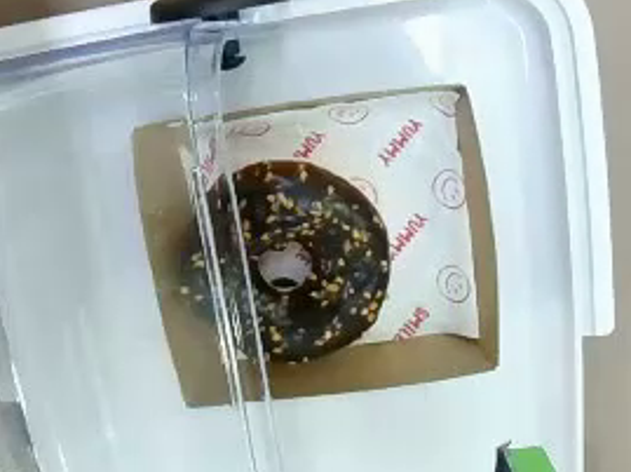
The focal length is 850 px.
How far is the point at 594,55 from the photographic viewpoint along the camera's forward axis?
1.140 ft

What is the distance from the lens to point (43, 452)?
432mm

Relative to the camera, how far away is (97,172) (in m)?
0.387

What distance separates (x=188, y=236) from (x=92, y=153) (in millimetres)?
62

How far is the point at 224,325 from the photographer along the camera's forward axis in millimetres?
380

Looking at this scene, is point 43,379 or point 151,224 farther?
point 43,379

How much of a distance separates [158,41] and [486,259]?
0.174 metres

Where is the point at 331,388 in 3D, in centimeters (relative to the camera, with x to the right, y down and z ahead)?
(0.8, 6.9, 38.1)

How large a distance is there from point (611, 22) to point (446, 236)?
0.125m

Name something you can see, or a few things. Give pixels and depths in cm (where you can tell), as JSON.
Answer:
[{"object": "cardboard box", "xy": [437, 240], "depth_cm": 38.9}, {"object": "clear lid", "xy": [76, 428]}, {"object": "chocolate donut", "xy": [296, 266], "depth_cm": 36.8}, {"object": "white display tray", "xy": [554, 120], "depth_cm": 36.3}]

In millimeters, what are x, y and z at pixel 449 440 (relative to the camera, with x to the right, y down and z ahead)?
(69, 103, 421)

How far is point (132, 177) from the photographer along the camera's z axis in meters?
0.387

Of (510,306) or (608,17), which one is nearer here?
(608,17)

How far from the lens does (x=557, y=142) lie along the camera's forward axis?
364 mm

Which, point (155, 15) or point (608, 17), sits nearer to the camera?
point (155, 15)

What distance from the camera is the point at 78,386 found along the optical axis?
0.421m

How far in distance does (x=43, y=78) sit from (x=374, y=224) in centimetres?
16.3

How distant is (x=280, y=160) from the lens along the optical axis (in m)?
0.366
